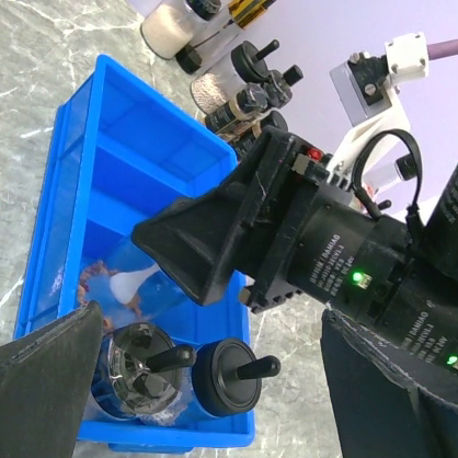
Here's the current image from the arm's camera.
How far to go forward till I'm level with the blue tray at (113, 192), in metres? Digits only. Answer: 0.269
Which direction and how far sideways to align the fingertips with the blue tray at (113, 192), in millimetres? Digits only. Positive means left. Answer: +120
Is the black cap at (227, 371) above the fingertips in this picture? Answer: no
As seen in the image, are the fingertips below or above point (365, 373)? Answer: above
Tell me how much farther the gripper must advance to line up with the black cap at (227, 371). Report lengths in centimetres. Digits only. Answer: 7.2
